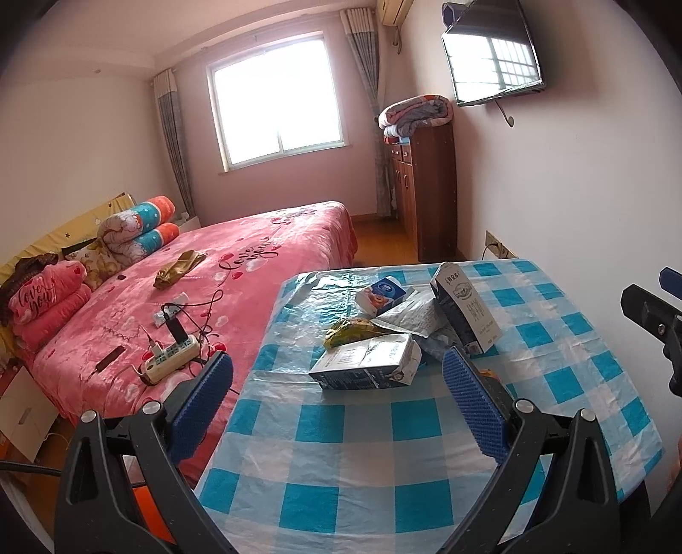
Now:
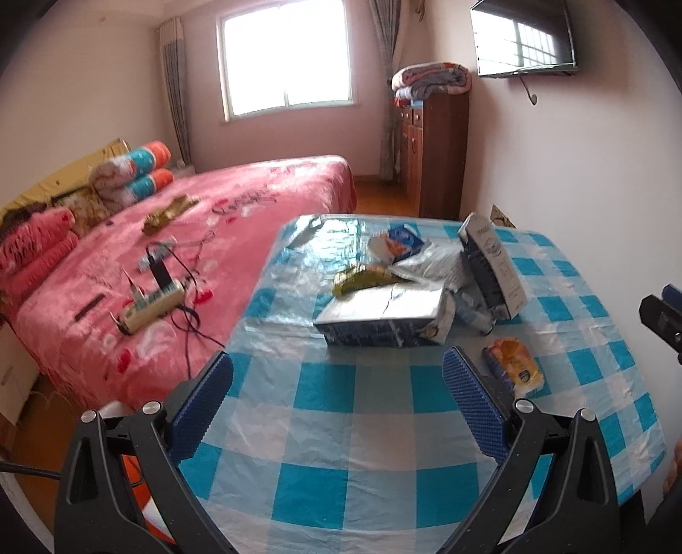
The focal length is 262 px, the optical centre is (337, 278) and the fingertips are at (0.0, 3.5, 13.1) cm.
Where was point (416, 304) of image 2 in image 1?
[386, 354]
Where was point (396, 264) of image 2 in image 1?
[378, 316]
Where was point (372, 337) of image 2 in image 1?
[355, 382]
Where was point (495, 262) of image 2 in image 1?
[465, 305]
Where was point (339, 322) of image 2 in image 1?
[327, 372]
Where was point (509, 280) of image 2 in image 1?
[480, 318]
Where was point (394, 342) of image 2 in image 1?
[372, 385]
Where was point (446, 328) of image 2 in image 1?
[411, 372]
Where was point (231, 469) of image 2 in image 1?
[246, 489]
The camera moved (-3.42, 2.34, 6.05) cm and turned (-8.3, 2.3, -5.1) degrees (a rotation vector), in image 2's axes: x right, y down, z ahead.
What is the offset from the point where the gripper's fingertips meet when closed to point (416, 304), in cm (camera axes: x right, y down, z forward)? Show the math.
Match in image 1: (386, 354)
Lens distortion: small
Without the rotation = (386, 354) rotated by (8.3, -2.3, 5.1) degrees = (369, 317)
Shift in x = 369 - 416 = -47 px
Pixels from centre = 369 - 337 = 32 px
Depth = (focal length * move right - pixels from centre * move ahead) / shift = (262 * (-3.42) - 32 * 6.05) / (-47) = (-896.04 - 193.6) / (-47) = -1089.64 / (-47) = 23.2 cm
Right of the camera: about 7.3 cm
Down from the camera: about 2.4 cm
From the fingertips = (right, down, depth) - fingertips = (7.3, 2.4, 23.2) - (0.0, 3.5, 13.1) = (7.3, -1.1, 10.1) cm
If I closed now, would that point be between the fingertips? no
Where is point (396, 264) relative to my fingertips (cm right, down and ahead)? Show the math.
Match in image 1: (378, 316)
Lens distortion: small
Without the rotation = (378, 316) rotated by (8.3, -2.3, 5.1) degrees = (365, 281)
Shift in x = 365 - 396 = -31 px
Pixels from centre = 365 - 337 = 28 px
Depth = (focal length * move right - pixels from centre * move ahead) / shift = (262 * (-3.42) - 28 * 6.05) / (-31) = (-896.04 - 169.4) / (-31) = -1065.44 / (-31) = 34.4 cm
Right of the camera = (x - centre x) * depth / focal length = (396 - 337) * 34.4 / 262 = 7.7 cm
Down from the camera = (y - centre y) * depth / focal length = (264 - 278) * 34.4 / 262 = -1.8 cm
From the fingertips = (right, down, depth) - fingertips = (7.7, -1.8, 34.4) - (0.0, 3.5, 13.1) = (7.7, -5.3, 21.3) cm
If I closed now, would that point be between the fingertips? no
